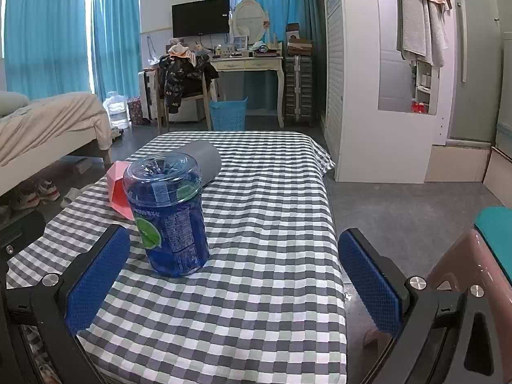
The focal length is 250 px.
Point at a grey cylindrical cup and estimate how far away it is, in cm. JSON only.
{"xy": [207, 156], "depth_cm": 37.1}
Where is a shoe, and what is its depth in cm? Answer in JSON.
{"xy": [46, 189], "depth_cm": 124.2}
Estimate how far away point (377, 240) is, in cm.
88.8
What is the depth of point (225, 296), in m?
0.20
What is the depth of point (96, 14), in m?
2.92
